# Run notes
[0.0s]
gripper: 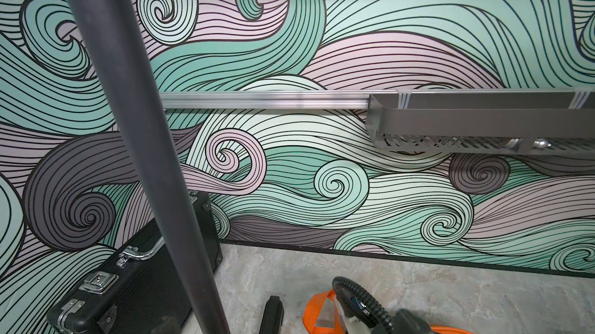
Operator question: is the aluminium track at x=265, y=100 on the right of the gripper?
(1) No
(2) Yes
1
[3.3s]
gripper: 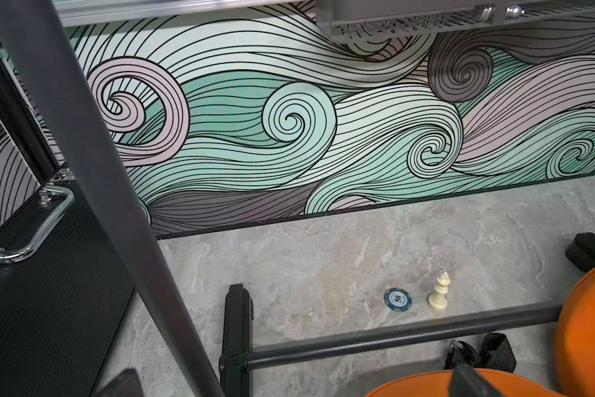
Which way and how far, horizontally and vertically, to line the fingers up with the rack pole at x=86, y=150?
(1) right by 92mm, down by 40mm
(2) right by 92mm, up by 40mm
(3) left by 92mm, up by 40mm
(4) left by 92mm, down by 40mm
3
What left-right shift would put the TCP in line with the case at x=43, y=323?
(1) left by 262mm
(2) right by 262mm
1
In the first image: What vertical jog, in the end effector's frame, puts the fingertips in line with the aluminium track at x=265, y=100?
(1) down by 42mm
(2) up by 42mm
2
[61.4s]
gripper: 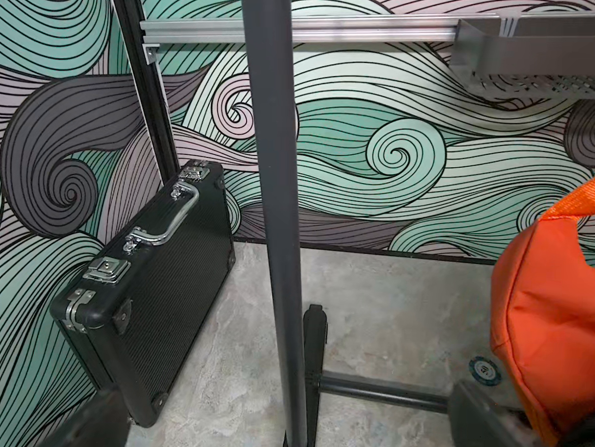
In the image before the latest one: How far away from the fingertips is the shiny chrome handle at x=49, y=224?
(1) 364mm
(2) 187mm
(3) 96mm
1
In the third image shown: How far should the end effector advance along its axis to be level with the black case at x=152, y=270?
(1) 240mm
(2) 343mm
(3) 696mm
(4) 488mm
1
